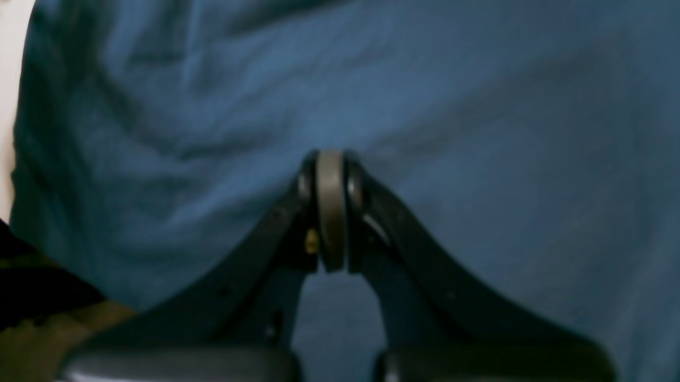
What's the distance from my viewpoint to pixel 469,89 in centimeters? Around 13.9 centimeters.
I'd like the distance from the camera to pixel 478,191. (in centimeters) Depth: 14.4 centimeters.
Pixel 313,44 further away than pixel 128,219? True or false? False.
